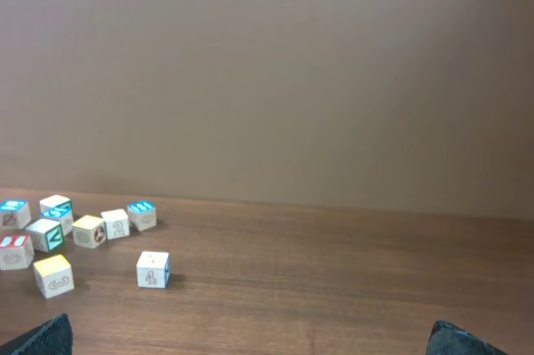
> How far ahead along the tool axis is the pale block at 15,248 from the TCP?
That'd be 28.2 cm.
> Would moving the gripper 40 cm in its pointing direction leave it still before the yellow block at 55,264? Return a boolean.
False
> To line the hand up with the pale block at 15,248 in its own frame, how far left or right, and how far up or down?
Aligning the claw with the pale block at 15,248 in the end effector's frame takes 26.8 cm to the left and 14.9 cm down.
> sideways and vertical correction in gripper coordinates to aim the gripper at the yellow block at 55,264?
Shift 20.8 cm to the left and 14.9 cm down.
